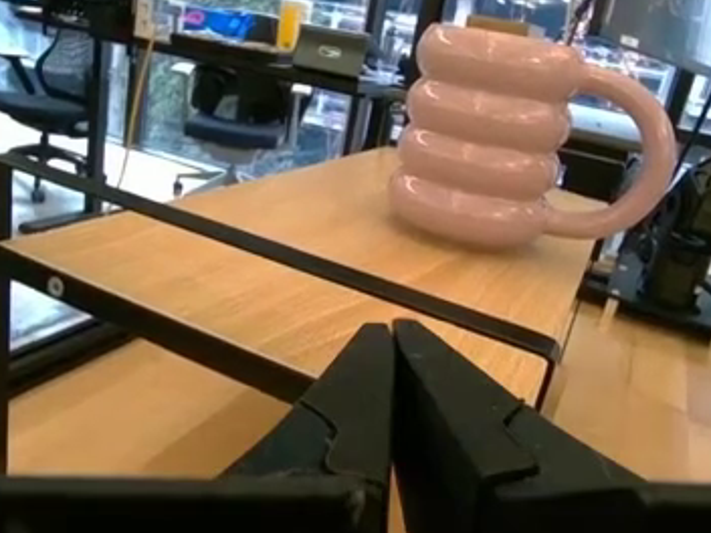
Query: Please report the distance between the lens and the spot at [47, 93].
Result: roughly 250.6 cm
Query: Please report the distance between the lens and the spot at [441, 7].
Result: roughly 103.9 cm
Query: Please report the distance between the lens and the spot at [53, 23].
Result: roughly 197.4 cm
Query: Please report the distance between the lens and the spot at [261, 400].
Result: roughly 42.7 cm
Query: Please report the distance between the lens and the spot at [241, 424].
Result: roughly 39.8 cm
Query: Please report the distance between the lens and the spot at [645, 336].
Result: roughly 67.3 cm
